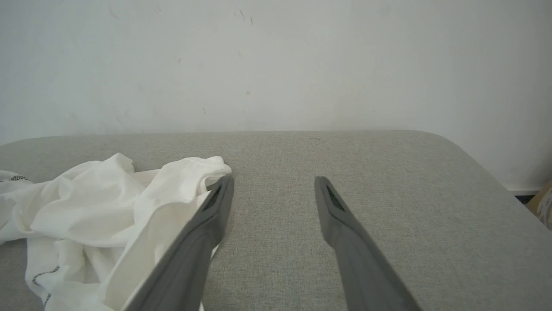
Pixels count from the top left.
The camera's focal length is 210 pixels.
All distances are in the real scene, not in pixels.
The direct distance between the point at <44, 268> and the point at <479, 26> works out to 80.0cm.
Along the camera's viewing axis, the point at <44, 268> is 20.8cm out.
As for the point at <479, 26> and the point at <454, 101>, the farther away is the point at <454, 101>.
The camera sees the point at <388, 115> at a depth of 54.9cm.
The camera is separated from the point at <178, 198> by 25.0cm.
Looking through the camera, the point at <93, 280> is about 20.0cm away.
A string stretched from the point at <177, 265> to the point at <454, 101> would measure 68.0cm.
